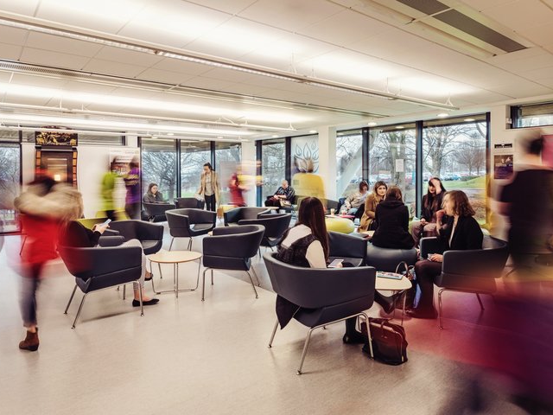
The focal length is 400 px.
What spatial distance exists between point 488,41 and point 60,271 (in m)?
6.65

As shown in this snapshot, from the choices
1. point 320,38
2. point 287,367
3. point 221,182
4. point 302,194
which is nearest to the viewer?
point 287,367

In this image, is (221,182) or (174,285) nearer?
(174,285)

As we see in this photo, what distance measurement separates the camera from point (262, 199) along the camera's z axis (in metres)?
15.5

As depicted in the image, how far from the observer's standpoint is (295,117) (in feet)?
33.0

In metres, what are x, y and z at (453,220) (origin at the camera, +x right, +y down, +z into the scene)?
(1.93, 0.15, 4.36)

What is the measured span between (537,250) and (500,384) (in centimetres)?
112

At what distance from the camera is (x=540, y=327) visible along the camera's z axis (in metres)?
2.61

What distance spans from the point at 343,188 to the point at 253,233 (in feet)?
26.0

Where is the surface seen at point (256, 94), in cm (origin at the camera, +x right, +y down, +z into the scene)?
(-36, -202, 722)

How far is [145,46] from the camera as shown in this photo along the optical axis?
385 cm

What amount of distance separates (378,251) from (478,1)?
272 cm

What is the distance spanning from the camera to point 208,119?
402 inches

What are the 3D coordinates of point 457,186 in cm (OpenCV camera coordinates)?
(442, -52, 976)

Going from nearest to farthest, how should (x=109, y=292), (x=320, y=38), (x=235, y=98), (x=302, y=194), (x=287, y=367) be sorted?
(x=287, y=367), (x=320, y=38), (x=109, y=292), (x=235, y=98), (x=302, y=194)

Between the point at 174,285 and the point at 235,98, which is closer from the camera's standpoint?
the point at 174,285

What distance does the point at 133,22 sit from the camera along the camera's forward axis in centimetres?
393

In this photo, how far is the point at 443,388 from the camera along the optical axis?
2792 mm

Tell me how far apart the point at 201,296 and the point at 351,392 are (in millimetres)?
2673

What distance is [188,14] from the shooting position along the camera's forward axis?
3.72 meters

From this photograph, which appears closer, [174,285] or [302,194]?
[174,285]

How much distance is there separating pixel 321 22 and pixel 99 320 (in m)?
3.76

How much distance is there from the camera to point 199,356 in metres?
3.37
